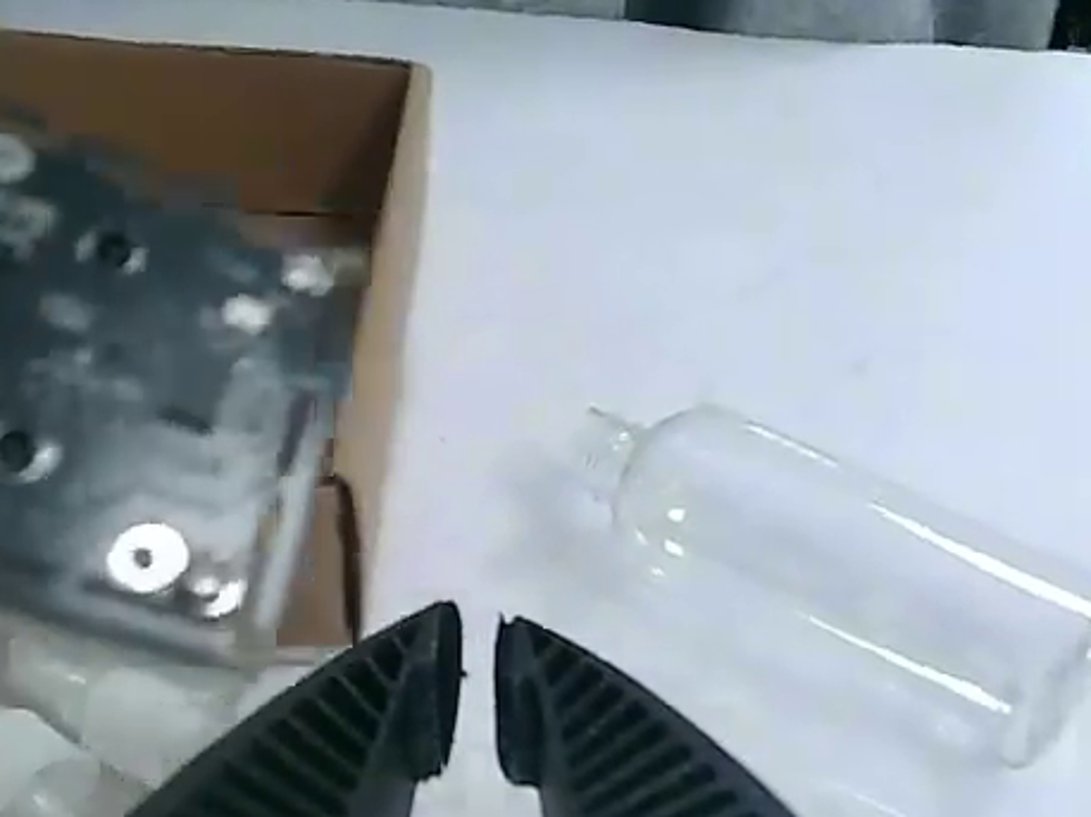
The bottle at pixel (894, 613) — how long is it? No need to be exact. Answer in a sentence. The real-world length of the bottle at pixel (894, 613) comes to approximately 14 centimetres.
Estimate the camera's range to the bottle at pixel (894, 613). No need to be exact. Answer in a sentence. From the viewpoint of this photo, the bottle at pixel (894, 613) is 29 centimetres away.
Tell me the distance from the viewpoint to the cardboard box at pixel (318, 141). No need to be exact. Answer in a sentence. The camera sees the cardboard box at pixel (318, 141) at a depth of 36 centimetres.
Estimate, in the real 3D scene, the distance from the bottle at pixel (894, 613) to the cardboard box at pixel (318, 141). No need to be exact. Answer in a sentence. The segment joining the bottle at pixel (894, 613) and the cardboard box at pixel (318, 141) has a length of 24 centimetres.
